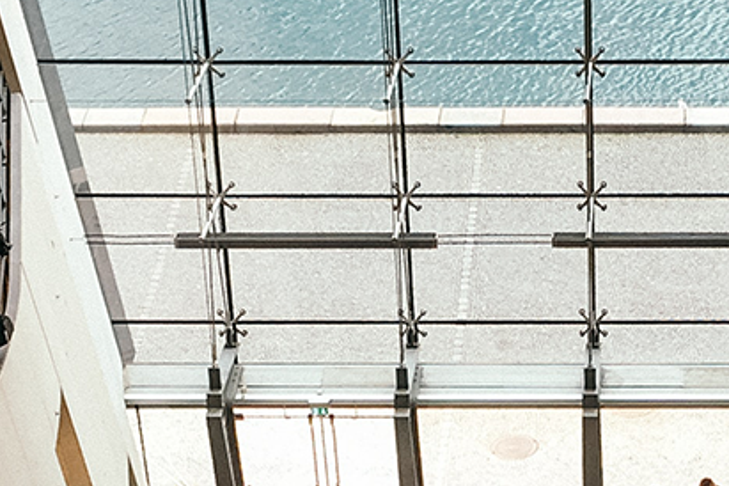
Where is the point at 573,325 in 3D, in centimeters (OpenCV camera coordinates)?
(209, 82, 1844)

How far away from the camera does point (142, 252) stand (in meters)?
18.6

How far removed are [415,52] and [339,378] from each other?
3.50m

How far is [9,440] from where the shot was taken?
44.7ft

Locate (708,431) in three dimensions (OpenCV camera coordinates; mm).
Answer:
(3507, 1923, 18674)

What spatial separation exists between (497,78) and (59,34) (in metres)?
4.17

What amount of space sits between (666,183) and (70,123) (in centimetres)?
578

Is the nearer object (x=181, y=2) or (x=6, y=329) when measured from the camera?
(x=6, y=329)

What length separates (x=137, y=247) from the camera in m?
18.6

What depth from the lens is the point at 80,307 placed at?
56.6 feet

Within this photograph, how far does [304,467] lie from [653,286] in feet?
13.6

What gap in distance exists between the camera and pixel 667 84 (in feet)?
56.7

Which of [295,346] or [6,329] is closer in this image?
[6,329]

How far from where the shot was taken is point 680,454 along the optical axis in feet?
61.6

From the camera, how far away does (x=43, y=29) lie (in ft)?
58.2

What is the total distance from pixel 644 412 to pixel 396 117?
3.96 m

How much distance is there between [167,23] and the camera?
57.9ft

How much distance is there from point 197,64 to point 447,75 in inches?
93.5

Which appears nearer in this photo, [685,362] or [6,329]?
[6,329]

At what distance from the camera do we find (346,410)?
747 inches

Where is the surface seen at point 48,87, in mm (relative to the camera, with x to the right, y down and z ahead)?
(-3004, -1474, 17949)
